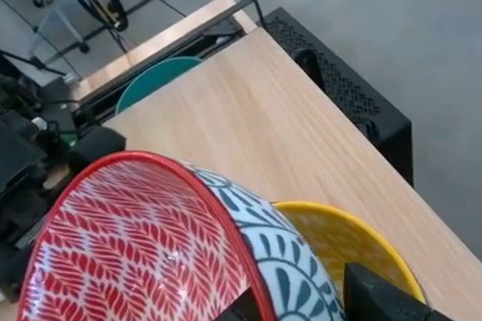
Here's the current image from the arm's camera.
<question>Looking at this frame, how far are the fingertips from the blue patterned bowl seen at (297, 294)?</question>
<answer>~31 mm</answer>
